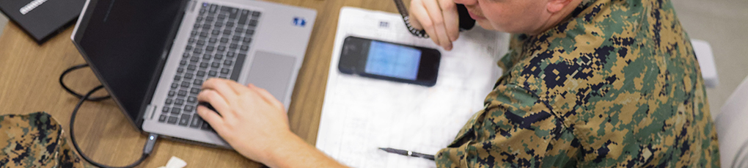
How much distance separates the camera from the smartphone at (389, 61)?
Around 0.830 m

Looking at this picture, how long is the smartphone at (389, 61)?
Around 0.145 m

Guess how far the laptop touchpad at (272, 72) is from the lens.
Around 0.817 m

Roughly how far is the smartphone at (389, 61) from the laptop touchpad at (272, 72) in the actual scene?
Around 0.171 m

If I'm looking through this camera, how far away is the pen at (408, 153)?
Around 0.776 m

